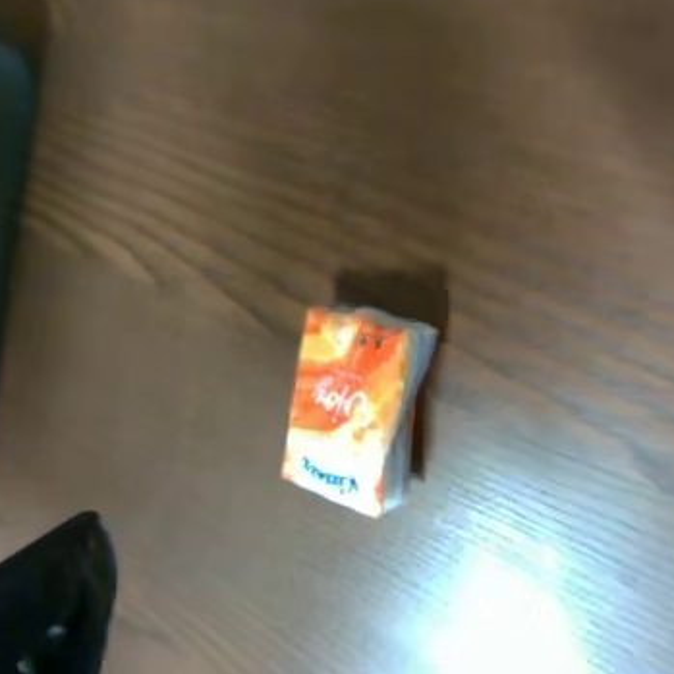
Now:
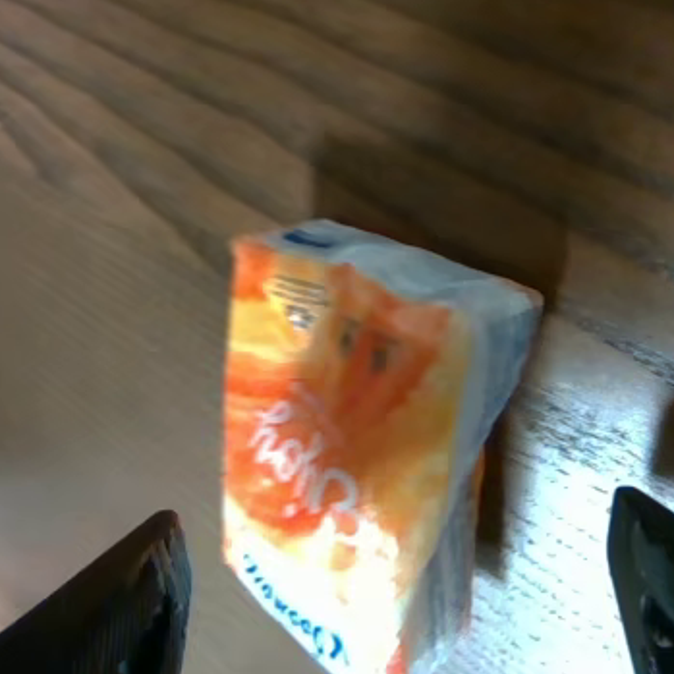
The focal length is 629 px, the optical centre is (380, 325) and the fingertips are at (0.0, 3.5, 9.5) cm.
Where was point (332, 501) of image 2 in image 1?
[356, 407]
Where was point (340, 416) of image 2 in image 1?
[360, 371]
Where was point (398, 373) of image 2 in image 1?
[385, 351]
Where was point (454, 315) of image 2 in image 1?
[406, 329]
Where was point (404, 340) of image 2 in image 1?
[387, 338]
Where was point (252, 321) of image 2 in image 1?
[313, 343]
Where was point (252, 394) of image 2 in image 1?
[312, 376]
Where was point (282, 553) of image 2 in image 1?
[327, 442]
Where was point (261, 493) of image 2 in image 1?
[317, 417]
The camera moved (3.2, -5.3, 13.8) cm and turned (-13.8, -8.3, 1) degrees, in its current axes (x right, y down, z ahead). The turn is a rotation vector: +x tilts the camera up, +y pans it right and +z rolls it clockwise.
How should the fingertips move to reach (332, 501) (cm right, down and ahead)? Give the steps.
Same point in image 1: (356, 407)
Lens distortion: small
With the camera's turn undone = (356, 407) rotated by (13.8, 8.3, -1) degrees = (448, 254)
Shift in y = 254 - 501 = -247 px
Pixels from centre = 254 - 325 = -71 px
Depth = (focal length * move down - pixels from centre * move ahead) / shift = (629 * (-5.3) - (-71) * 13.8) / (-247) = (-3333.7 - (-979.8)) / (-247) = -2353.9 / (-247) = 9.5 cm
Right of the camera = (x - centre x) * depth / focal length = (332 - 380) * 9.5 / 629 = -0.7 cm
Down from the camera = (y - centre y) * depth / focal length = (501 - 325) * 9.5 / 629 = 2.7 cm
Offset = (right, down, depth) - fingertips = (-0.7, 2.7, 9.5) - (0.0, 3.5, 9.5) = (-0.7, -0.8, 0.0) cm
If I closed now, would that point be between the fingertips? yes
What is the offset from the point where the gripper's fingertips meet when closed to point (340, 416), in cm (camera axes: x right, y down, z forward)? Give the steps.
Same point in image 1: (360, 371)
Lens distortion: small
With the camera's turn undone = (360, 371) rotated by (13.8, 8.3, -1) degrees = (452, 218)
Shift in y = 218 - 416 = -198 px
Pixels from centre = 218 - 325 = -107 px
Depth = (focal length * move down - pixels from centre * move ahead) / shift = (629 * (-5.3) - (-107) * 13.8) / (-198) = (-3333.7 - (-1476.6)) / (-198) = -1857.1 / (-198) = 9.4 cm
Right of the camera = (x - centre x) * depth / focal length = (340 - 380) * 9.4 / 629 = -0.6 cm
Down from the camera = (y - centre y) * depth / focal length = (416 - 325) * 9.4 / 629 = 1.4 cm
Offset = (right, down, depth) - fingertips = (-0.6, 1.4, 9.4) - (0.0, 3.5, 9.5) = (-0.6, -2.1, -0.1) cm
If I closed now, would that point be between the fingertips? no
